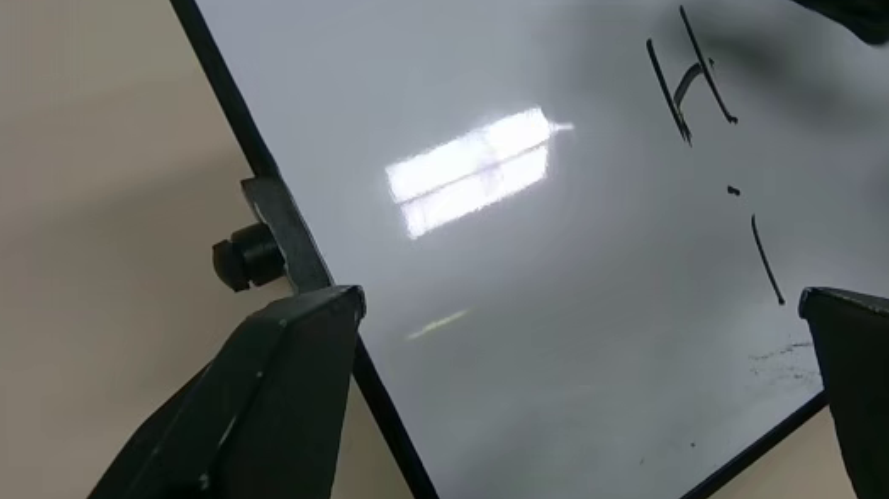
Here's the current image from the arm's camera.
The small black knob measures 0.013 m across.
In this image, the depth of the small black knob is roughly 0.129 m.
